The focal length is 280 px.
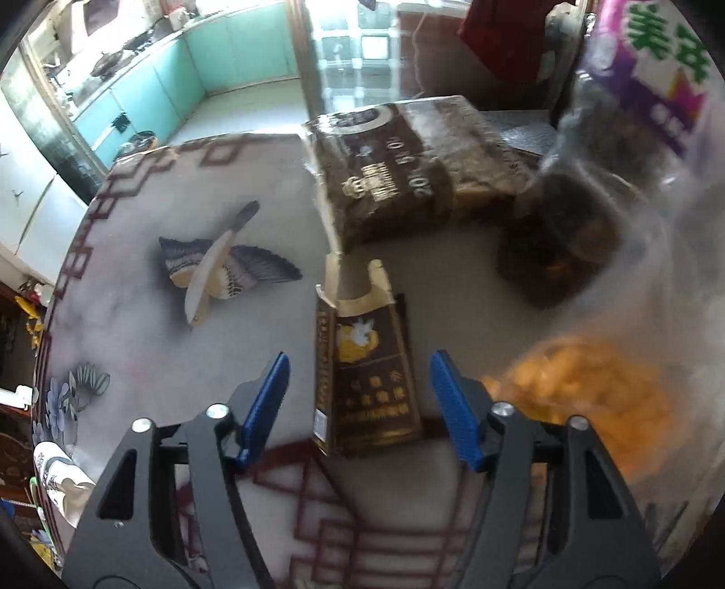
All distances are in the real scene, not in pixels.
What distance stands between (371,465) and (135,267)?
0.221 metres

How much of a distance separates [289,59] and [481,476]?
7.839ft

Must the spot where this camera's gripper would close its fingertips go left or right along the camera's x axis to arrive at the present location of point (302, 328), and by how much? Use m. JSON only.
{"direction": "left", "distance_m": 0.032}

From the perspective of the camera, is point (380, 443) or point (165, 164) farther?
point (165, 164)

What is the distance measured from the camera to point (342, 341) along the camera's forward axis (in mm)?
116

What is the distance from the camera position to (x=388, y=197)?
13.7cm

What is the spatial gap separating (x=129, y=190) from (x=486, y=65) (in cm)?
66.8

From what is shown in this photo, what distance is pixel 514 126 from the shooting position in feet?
1.426

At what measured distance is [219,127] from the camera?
1.515 m

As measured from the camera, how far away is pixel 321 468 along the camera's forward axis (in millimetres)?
115

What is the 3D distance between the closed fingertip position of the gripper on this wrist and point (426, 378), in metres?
0.034

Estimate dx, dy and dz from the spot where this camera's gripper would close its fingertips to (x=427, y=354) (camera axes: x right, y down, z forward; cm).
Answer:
(3.3, -0.1, 0.7)

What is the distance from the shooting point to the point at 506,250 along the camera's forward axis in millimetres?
155

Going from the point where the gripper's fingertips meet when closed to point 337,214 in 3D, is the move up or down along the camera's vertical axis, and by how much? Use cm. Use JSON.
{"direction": "up", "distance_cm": 7.3}

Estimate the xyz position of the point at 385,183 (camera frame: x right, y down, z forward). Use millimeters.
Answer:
(13, -53, 142)

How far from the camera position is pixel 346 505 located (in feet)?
0.348

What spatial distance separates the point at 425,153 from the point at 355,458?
170 mm

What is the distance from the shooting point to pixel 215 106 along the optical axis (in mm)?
1689

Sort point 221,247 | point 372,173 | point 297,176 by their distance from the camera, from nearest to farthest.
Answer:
point 372,173 → point 221,247 → point 297,176

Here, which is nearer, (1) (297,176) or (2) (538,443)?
(2) (538,443)

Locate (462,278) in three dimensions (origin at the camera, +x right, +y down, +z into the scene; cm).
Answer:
(5.8, -0.3, 15.1)

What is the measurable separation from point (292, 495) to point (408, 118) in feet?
0.791

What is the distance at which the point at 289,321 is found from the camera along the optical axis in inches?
5.85

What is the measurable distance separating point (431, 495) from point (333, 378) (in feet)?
0.266

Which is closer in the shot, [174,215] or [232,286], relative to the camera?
[232,286]

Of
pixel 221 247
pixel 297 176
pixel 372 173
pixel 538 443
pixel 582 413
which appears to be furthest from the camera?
pixel 297 176

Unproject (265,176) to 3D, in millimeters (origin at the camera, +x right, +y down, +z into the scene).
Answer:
(-74, -83, 197)
